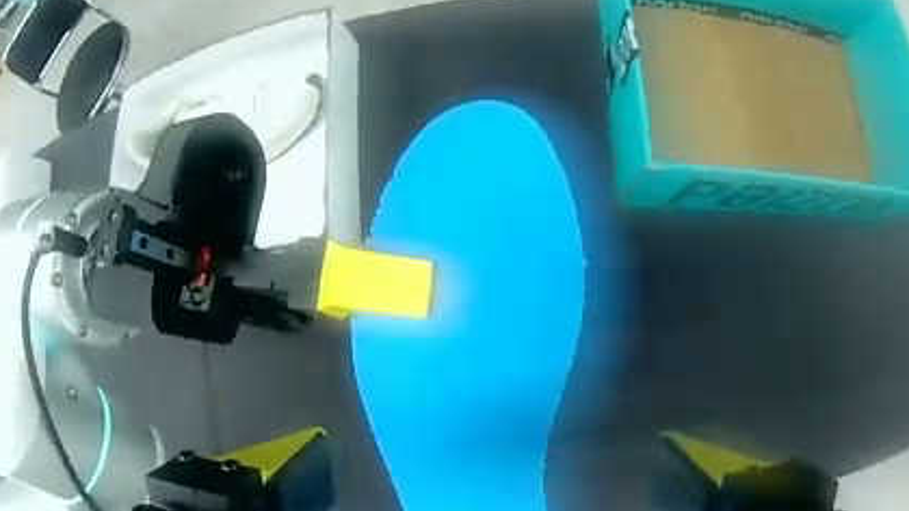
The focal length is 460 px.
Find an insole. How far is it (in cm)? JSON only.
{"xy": [462, 386], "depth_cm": 16.5}
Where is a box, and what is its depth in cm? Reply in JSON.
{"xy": [765, 79], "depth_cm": 49.9}
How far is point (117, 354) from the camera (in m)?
0.566
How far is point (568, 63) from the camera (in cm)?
53.0
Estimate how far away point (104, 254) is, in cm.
11.9
